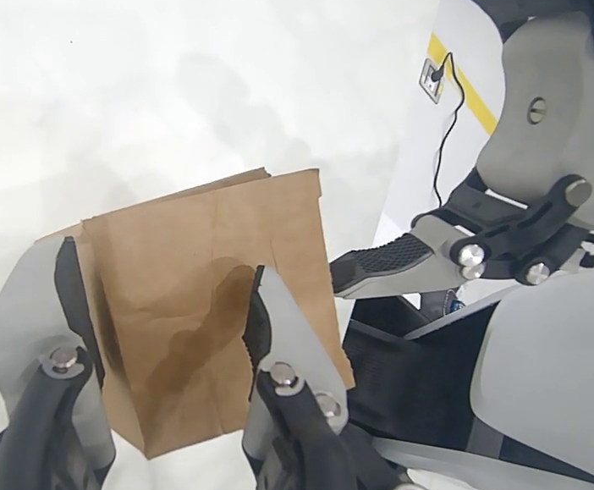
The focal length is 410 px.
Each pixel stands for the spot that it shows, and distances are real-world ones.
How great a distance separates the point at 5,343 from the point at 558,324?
440 millimetres

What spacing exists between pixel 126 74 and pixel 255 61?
0.098 meters

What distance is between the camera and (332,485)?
68mm

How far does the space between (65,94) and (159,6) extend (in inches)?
3.26

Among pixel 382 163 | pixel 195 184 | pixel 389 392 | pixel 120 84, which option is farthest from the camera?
pixel 389 392

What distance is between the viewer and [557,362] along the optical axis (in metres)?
0.388

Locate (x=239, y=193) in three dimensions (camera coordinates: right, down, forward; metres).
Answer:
(-0.018, -0.017, 0.136)

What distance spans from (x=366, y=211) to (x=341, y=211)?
0.103 ft

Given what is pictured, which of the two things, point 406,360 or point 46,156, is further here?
point 406,360

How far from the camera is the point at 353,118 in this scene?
1.139 ft

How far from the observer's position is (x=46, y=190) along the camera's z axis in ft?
0.559

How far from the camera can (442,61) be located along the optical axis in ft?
5.363

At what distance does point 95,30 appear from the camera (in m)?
0.195

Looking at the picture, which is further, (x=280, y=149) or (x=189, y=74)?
(x=280, y=149)

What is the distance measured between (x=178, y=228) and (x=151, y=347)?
0.128 ft

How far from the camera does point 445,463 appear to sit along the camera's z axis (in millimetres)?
509

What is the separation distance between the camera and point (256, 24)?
28.0 cm

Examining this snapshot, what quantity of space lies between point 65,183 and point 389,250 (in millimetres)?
147

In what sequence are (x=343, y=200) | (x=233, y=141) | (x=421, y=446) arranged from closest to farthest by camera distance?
(x=233, y=141), (x=343, y=200), (x=421, y=446)

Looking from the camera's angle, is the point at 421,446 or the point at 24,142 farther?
the point at 421,446

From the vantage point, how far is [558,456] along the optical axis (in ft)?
1.195

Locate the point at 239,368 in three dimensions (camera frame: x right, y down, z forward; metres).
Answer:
(-0.019, 0.042, 0.137)

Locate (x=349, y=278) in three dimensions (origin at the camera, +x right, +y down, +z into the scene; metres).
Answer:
(0.019, 0.013, 0.158)
